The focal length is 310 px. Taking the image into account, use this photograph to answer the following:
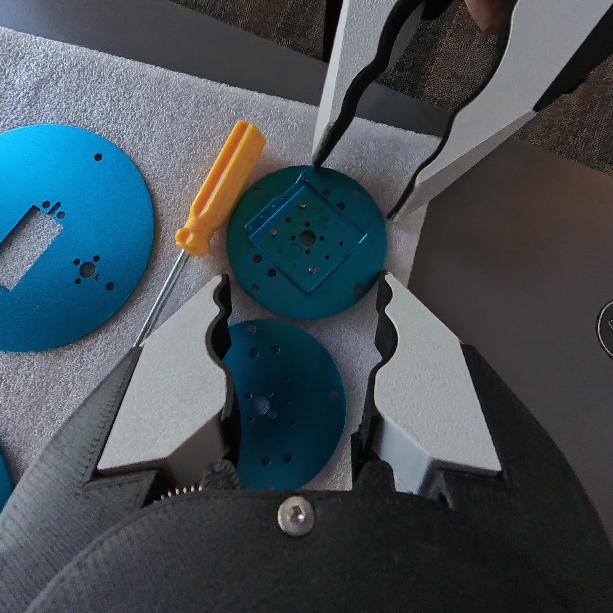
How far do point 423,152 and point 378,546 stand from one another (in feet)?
0.564

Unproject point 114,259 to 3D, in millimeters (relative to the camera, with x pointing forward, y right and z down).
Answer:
(154, -96, -24)

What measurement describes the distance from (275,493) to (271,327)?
98 mm

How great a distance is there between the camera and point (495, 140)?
0.117 meters

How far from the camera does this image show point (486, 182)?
163 mm

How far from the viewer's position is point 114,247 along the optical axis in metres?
0.155

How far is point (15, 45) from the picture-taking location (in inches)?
6.73

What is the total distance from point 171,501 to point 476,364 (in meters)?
0.078

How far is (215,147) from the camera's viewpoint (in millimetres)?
163

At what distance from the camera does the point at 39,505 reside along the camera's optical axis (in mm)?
56

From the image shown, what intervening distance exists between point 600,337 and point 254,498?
185mm

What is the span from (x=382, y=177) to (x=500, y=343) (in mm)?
103

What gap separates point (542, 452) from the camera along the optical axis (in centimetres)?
6.3

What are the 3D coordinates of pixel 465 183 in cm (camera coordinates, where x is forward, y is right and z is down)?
(16.3, 8.5, -6.6)

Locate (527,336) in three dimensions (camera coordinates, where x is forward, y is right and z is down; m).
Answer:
(0.153, 0.110, 0.015)

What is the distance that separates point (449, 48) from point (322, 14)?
1.382 feet

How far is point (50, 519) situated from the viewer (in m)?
0.054

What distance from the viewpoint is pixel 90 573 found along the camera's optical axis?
4.5 centimetres
